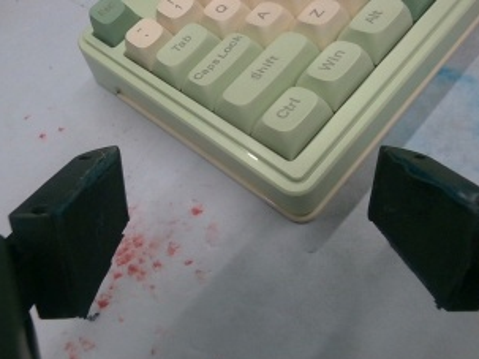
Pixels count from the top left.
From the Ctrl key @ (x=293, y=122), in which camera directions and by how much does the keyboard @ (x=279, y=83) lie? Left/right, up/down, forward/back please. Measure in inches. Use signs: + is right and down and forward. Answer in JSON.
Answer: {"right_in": -0.1, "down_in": -0.6, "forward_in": 0.4}
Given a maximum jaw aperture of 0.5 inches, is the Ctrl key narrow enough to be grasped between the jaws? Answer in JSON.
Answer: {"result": false}
